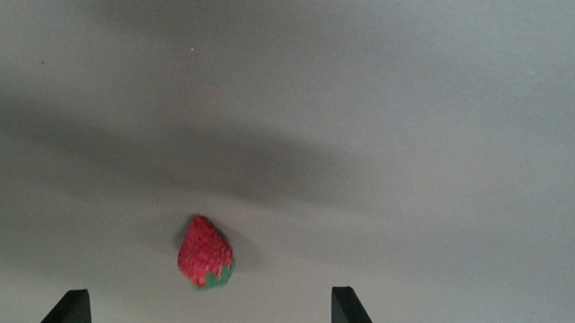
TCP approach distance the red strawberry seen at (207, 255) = 6.0 cm
